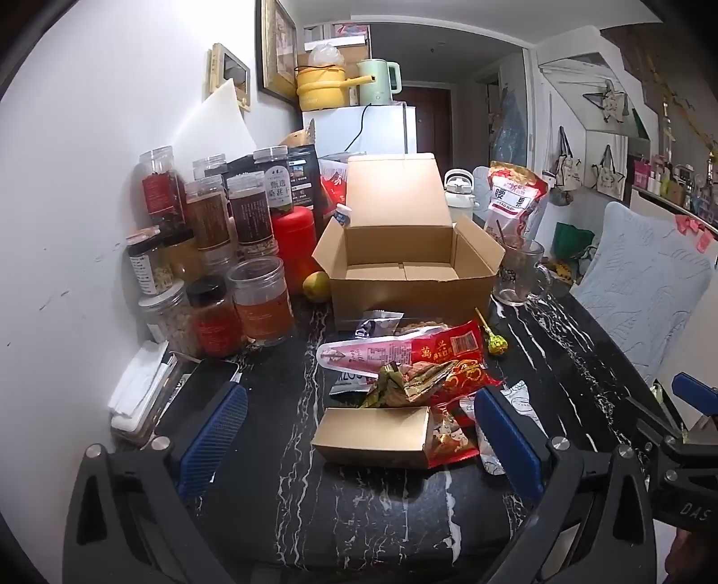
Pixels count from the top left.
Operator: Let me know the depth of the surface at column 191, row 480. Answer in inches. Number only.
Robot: 2.3
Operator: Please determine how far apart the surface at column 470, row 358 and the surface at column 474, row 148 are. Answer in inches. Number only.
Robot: 142.6
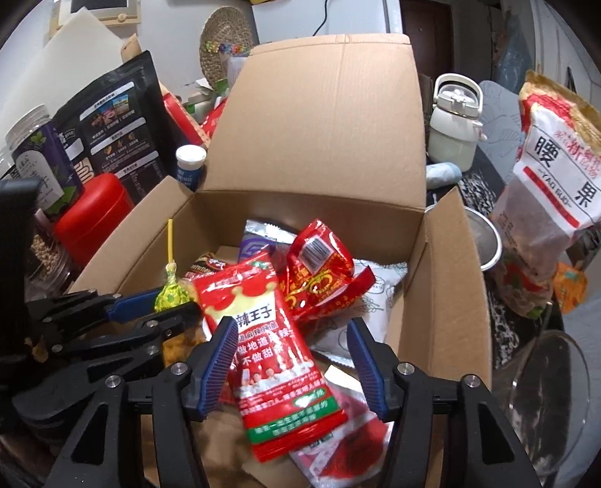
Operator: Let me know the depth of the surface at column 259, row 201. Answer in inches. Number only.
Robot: 9.0
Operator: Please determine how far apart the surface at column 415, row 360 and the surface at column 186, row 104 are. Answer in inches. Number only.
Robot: 25.3
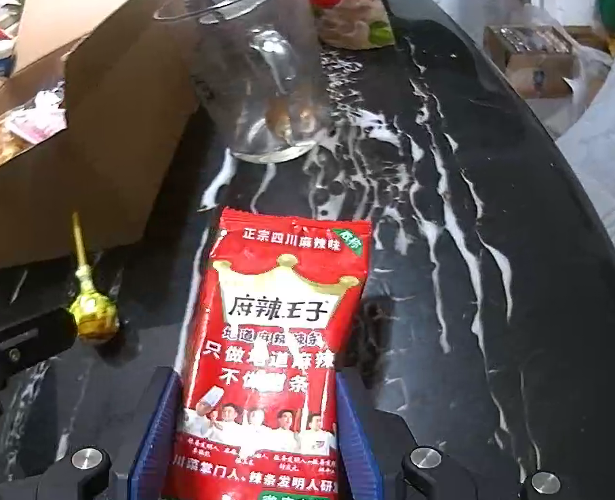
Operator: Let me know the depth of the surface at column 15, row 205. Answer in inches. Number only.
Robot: 8.1
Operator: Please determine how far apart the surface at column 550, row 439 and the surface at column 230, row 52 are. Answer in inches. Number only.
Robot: 8.7
